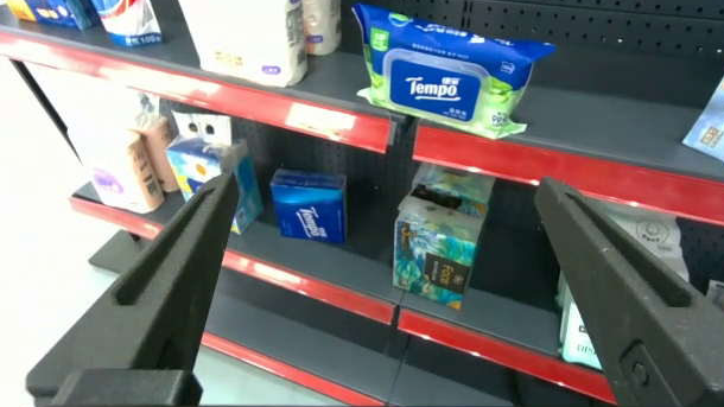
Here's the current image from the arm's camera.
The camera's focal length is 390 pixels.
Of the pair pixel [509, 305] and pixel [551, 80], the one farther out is pixel [509, 305].
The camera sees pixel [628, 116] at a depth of 45 cm.
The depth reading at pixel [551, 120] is 45 cm.
